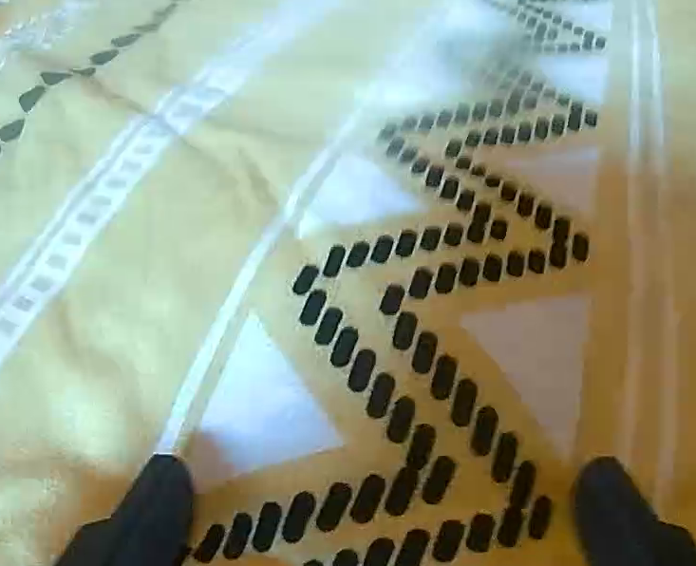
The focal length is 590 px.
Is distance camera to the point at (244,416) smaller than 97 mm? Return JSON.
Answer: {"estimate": false}
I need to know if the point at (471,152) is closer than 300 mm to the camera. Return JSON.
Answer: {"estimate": true}
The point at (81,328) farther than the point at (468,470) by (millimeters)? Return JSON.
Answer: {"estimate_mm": 39}
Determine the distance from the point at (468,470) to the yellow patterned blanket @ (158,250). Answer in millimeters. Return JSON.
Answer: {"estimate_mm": 112}
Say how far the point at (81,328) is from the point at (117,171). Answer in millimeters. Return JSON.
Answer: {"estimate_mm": 75}
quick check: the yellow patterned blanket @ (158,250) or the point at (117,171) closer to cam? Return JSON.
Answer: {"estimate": "yellow patterned blanket @ (158,250)"}
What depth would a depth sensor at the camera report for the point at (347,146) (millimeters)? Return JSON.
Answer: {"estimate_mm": 198}
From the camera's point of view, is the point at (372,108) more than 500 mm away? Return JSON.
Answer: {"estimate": false}
